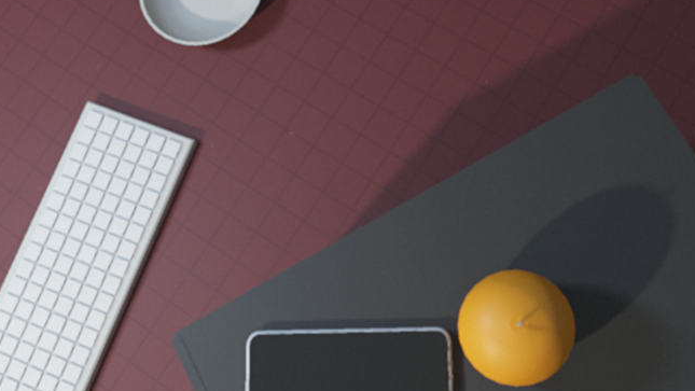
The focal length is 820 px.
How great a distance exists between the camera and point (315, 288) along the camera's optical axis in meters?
0.597

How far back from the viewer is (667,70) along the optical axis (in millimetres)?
817

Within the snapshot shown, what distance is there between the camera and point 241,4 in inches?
35.08

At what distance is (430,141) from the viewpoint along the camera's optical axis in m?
0.836

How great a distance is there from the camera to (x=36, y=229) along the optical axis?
85.8 cm

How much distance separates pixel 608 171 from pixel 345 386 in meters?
0.242

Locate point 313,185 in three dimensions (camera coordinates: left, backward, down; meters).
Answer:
(0.036, -0.843, -0.010)

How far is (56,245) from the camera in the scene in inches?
33.50

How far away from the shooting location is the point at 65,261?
846mm

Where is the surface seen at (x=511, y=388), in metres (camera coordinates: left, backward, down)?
(-0.113, -0.564, 0.133)

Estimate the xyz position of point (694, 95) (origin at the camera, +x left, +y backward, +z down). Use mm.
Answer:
(-344, -808, -99)

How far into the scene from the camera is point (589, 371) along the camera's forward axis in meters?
0.559

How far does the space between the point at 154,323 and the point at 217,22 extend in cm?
33.0

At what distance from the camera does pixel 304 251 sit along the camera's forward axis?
83.0cm
